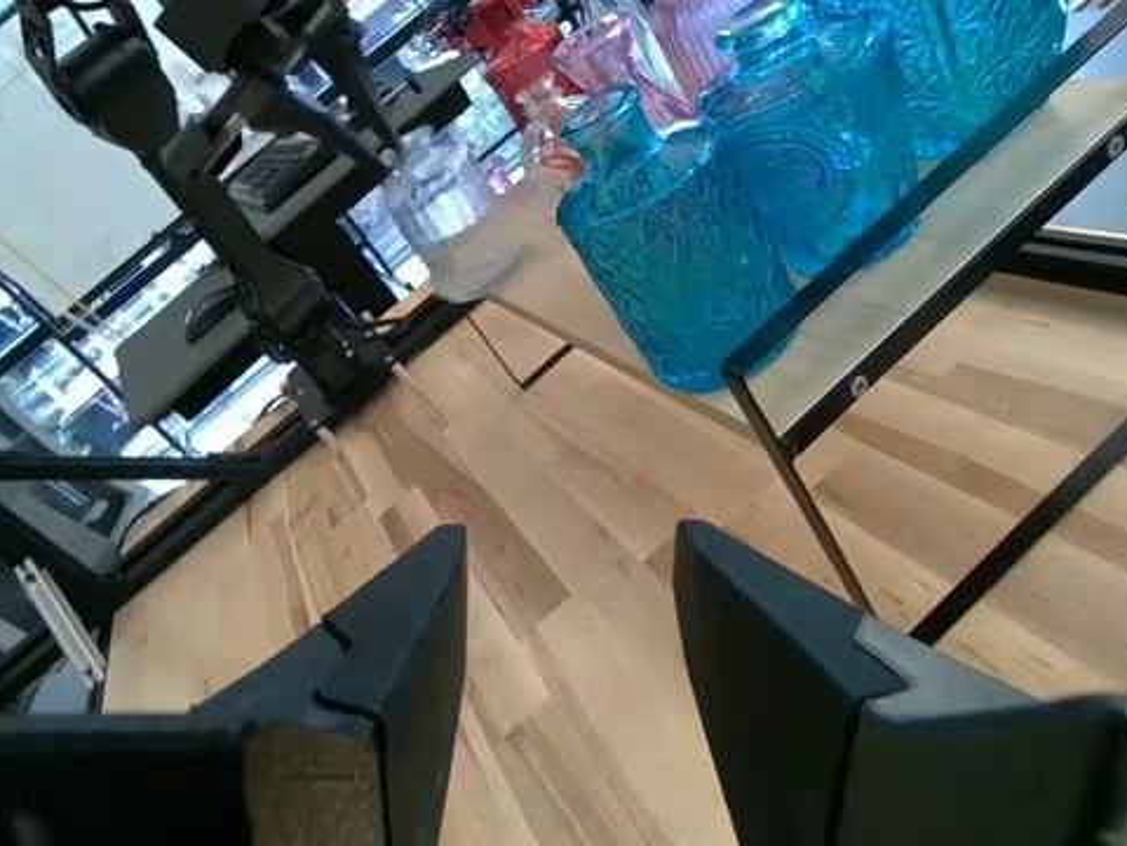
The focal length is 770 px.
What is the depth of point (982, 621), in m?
0.320
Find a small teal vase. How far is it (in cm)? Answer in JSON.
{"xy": [677, 250], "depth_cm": 25.7}
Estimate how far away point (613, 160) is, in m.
0.260
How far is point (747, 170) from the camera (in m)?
0.257
